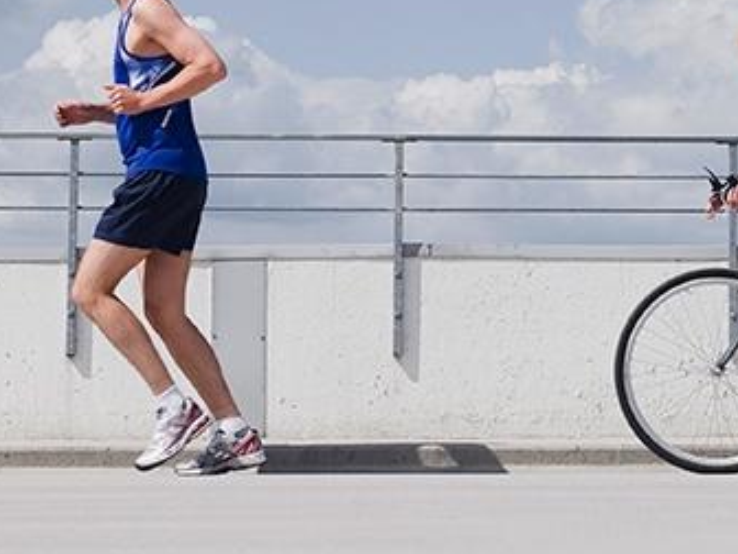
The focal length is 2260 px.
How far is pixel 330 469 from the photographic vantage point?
11358mm

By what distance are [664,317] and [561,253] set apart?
157 inches

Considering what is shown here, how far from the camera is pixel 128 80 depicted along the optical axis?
31.6ft

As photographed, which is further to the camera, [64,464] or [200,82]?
[64,464]

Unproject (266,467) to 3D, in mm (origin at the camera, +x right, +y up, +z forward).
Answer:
(-492, -917, 11020)

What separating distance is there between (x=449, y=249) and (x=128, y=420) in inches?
87.6

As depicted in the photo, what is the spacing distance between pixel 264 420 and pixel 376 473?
3.02 metres

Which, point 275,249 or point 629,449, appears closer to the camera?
point 629,449

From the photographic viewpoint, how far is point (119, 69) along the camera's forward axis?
969cm

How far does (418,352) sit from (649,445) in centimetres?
408

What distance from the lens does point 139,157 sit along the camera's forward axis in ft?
31.2

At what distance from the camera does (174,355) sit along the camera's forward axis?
32.3 ft

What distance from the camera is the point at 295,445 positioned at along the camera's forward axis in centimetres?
1150

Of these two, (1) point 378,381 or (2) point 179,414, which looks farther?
(1) point 378,381

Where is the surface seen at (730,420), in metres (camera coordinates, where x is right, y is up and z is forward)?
(1.56, -0.62, 9.70)

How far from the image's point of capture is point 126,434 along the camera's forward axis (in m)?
14.0

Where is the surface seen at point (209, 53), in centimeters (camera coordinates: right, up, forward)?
(-66, 92, 937)

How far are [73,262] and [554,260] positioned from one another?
296 cm

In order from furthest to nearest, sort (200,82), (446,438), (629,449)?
(446,438) → (629,449) → (200,82)

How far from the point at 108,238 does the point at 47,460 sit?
8.29ft

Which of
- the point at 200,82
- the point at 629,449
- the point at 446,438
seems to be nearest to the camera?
the point at 200,82

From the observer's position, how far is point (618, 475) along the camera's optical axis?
398 inches

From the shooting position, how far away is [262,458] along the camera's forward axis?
32.1 feet
